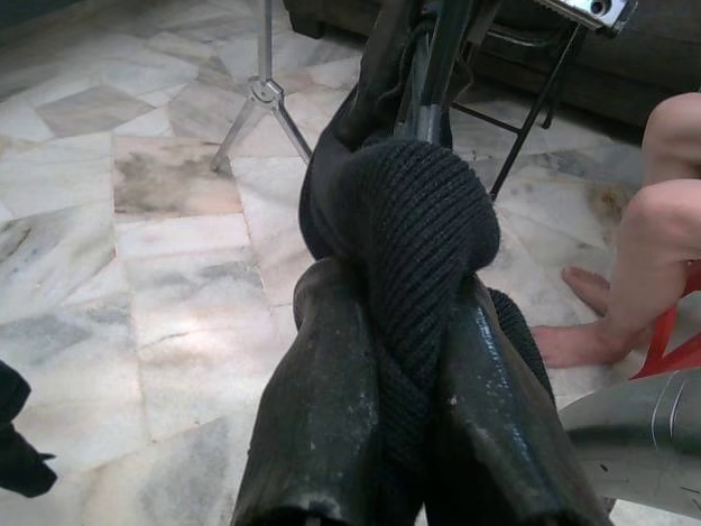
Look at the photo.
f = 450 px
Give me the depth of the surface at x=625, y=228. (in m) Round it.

0.71

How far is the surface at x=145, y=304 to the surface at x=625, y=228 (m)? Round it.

0.92

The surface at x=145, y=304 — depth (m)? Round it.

0.95

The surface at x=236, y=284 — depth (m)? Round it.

0.99

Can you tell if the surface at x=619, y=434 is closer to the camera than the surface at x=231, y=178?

Yes.

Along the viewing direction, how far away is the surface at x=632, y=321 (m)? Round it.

0.78

